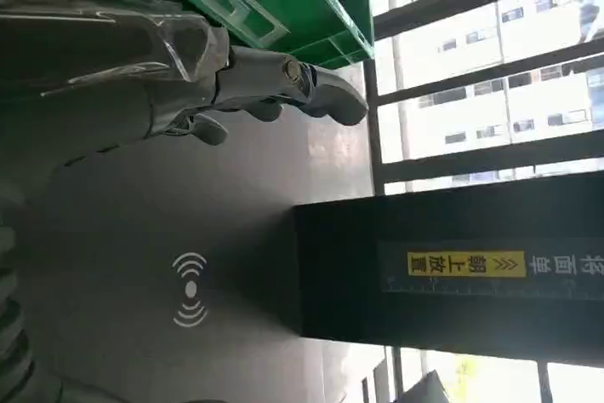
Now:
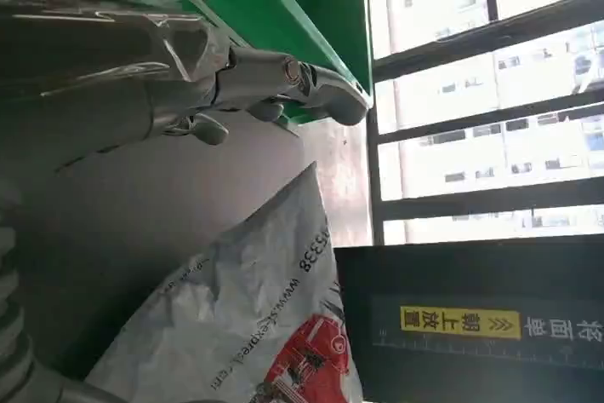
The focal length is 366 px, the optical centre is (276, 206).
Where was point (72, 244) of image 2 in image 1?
[87, 193]
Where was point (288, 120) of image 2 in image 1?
hidden
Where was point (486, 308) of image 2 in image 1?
[492, 250]
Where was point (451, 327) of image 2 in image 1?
[457, 270]
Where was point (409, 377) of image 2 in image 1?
[417, 319]
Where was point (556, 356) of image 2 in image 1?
[560, 291]
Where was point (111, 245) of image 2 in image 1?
[124, 195]
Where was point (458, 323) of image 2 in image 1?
[464, 265]
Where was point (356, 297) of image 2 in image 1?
[363, 247]
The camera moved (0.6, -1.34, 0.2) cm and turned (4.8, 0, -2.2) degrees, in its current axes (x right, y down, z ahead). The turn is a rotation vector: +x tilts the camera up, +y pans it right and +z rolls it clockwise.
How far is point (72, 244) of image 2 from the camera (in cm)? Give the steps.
In image 1: (87, 193)
Lens distortion: small
Without the rotation = (87, 193) rotated by (-4.8, 0, 2.2) degrees = (87, 216)
Parallax in y = 216 − 244 = -28 px
Pixels from centre = 216 − 206 = 10 px
Depth = (focal length × move down − pixels from centre × move ahead) / parallax = (366 × (-1.34) − 10 × 0.2) / (-28) = (-490.44 − 2) / (-28) = -492.44 / (-28) = 17.6 cm
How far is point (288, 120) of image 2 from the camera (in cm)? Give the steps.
In image 1: hidden, so can't triangulate
Depth ≈ 40.2 cm
